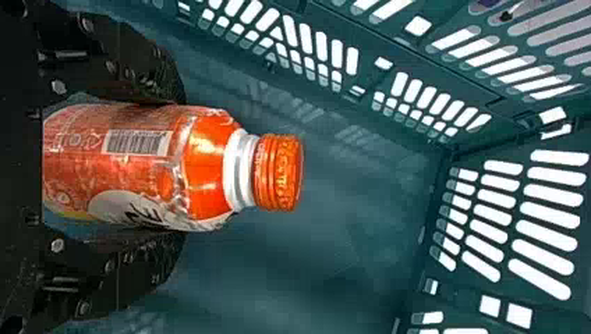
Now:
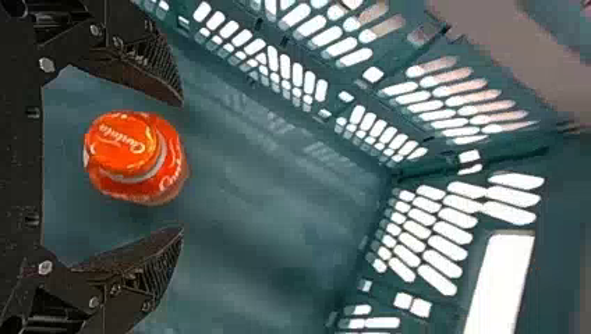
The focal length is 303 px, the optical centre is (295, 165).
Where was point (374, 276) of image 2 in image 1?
[443, 275]
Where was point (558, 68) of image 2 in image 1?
out of view
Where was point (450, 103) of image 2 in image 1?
[530, 44]
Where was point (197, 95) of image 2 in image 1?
[209, 89]
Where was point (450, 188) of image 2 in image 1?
[534, 158]
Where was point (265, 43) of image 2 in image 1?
[279, 13]
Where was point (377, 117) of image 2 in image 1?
[423, 84]
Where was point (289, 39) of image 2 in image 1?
[308, 1]
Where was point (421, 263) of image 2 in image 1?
[509, 257]
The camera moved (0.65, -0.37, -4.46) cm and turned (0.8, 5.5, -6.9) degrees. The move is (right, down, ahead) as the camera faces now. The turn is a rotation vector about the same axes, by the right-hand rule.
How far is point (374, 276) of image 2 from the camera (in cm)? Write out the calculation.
In image 1: (443, 275)
Lens distortion: small
Corrected for the turn = (443, 275) rotated by (-0.8, -5.5, 6.9) degrees = (395, 290)
Disparity in x = 395 - 374 = 21 px
Pixels from centre = 395 - 295 = 100 px
Depth = (focal length * move right - pixels from centre * move ahead) / disparity = (303 * 0.65 - 100 * (-4.46)) / 21 = (196.95 - (-446)) / 21 = 642.95 / 21 = 30.6 cm
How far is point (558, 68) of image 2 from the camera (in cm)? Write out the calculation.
In image 1: out of view, so can't triangulate
Depth: about 16.4 cm
